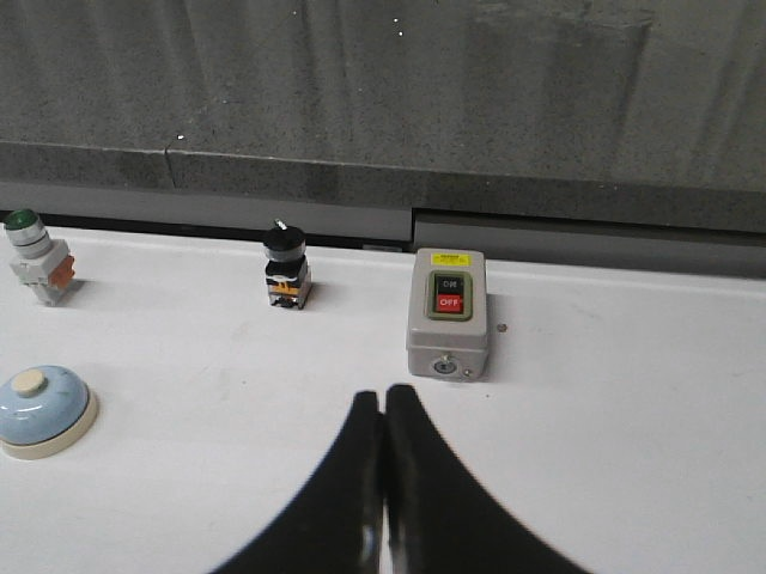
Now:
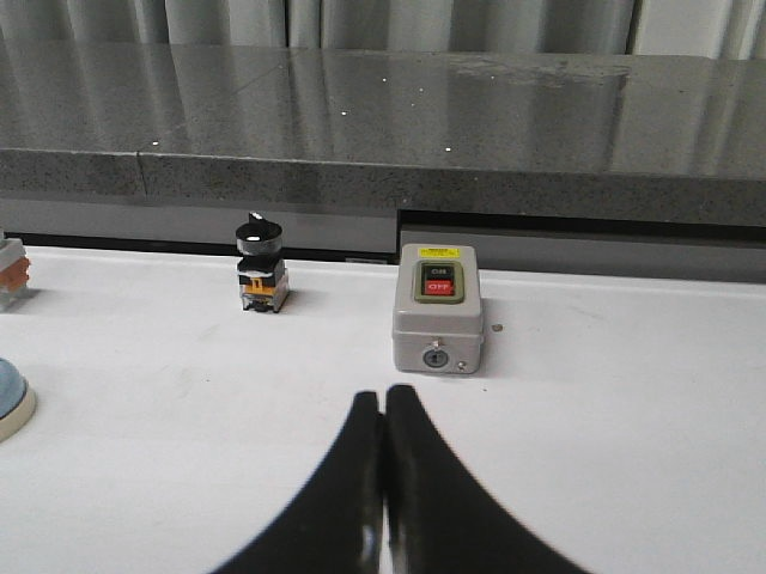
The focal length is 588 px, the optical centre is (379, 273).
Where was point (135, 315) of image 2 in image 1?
[174, 309]
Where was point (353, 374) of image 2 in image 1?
[371, 376]
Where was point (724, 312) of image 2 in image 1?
[713, 311]
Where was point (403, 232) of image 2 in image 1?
[418, 223]
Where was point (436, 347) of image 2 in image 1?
[445, 359]
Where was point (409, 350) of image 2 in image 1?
[422, 360]
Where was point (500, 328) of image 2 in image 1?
[505, 328]
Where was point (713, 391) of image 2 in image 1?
[691, 398]
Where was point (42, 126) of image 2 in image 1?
[68, 110]
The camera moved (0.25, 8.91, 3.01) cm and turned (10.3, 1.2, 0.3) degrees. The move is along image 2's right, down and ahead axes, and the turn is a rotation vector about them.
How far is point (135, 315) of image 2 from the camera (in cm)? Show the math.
In image 1: (174, 309)
Lens distortion: small
Without the rotation = (174, 309) rotated by (-10.3, -1.2, -0.3) degrees = (155, 419)
Parallax in y = 419 - 315 = 104 px
Pixels from centre = 419 - 273 = 146 px
Depth = (focal length * move down - pixels from centre * move ahead) / parallax = (588 * 8.91 - 146 * 3.01) / 104 = (5239.08 - 439.46) / 104 = 4799.62 / 104 = 46.2 cm
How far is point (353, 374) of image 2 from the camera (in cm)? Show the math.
In image 1: (371, 376)
Lens distortion: small
Without the rotation = (371, 376) rotated by (-10.3, -1.2, -0.3) degrees = (359, 490)
Parallax in y = 490 - 374 = 116 px
Pixels from centre = 490 - 273 = 217 px
Depth = (focal length * move down - pixels from centre * move ahead) / parallax = (588 * 8.91 - 217 * 3.01) / 116 = (5239.08 - 653.17) / 116 = 4585.91 / 116 = 39.5 cm
